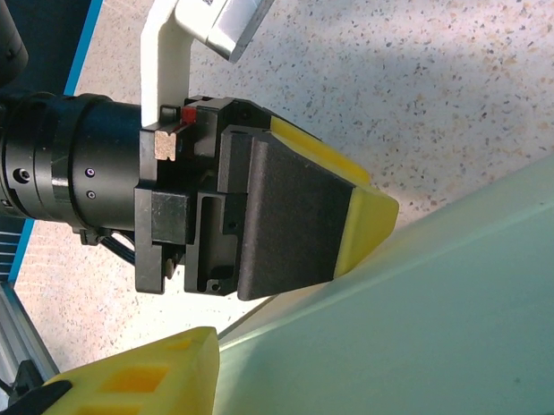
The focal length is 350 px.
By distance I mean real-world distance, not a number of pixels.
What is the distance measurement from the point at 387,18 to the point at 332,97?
0.191ft

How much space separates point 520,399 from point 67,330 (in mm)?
483

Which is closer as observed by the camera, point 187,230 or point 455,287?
point 455,287

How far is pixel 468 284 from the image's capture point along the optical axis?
6.1 cm

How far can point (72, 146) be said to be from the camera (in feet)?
0.43

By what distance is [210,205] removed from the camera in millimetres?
123

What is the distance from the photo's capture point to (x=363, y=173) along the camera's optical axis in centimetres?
18.4

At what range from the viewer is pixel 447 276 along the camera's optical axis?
66 millimetres

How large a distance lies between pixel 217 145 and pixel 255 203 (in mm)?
32

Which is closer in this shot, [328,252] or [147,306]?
[328,252]

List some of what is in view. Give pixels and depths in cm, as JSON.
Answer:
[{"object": "card", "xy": [423, 317], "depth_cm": 6.4}]

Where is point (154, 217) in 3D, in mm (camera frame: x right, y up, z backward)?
(-41, -3, -116)

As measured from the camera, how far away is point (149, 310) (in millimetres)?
322

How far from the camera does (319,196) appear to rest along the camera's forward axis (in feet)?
0.38

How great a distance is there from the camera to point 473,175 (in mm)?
174

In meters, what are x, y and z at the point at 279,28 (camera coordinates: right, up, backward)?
(0.002, 0.144, -0.281)

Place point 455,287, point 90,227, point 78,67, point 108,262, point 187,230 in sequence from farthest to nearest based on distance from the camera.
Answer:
point 78,67
point 108,262
point 90,227
point 187,230
point 455,287

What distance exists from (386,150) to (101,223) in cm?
15.5
